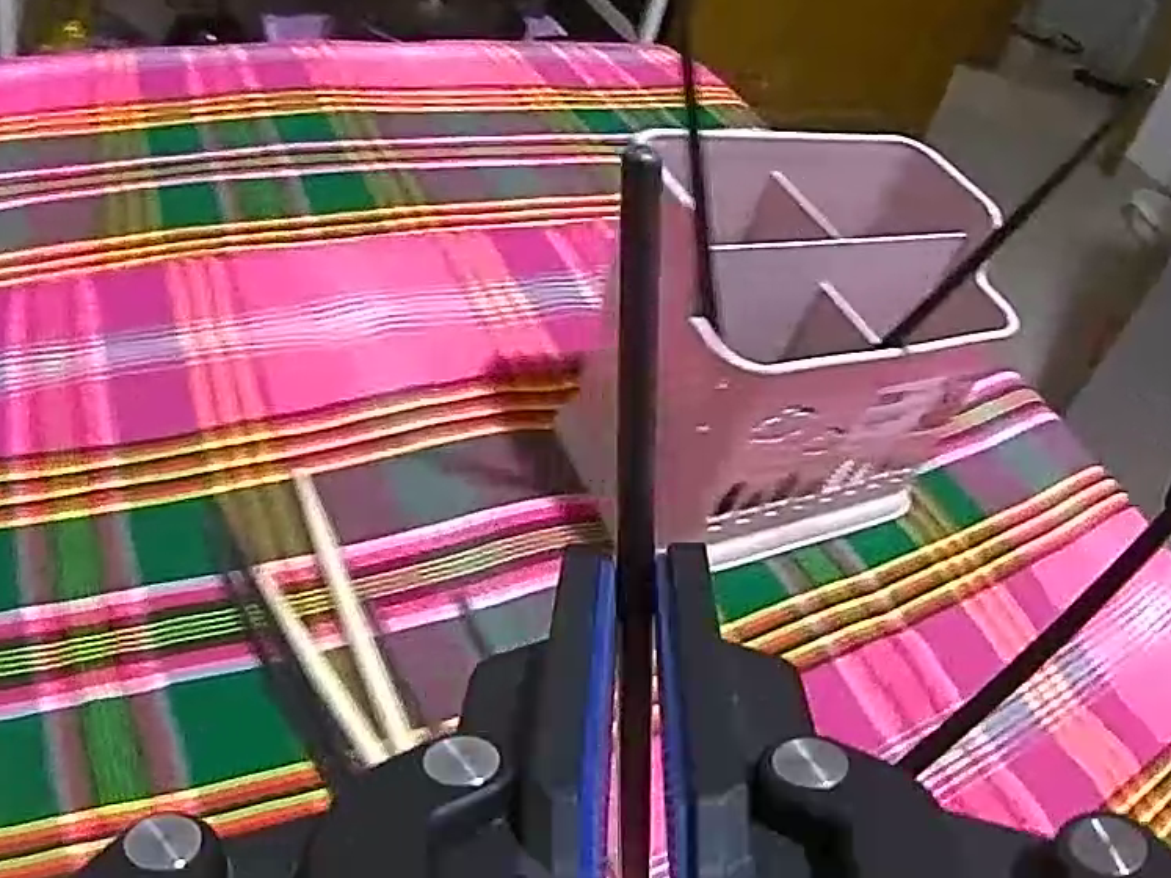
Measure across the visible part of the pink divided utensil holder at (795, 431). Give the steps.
Physical span: about 17.2 cm
Edge pixels: (828, 134), (839, 535)
Span in the image = sqrt((839 - 828)^2 + (535 - 134)^2) = 401 px
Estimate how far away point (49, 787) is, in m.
0.229
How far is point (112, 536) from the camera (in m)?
0.305
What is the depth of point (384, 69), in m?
0.627
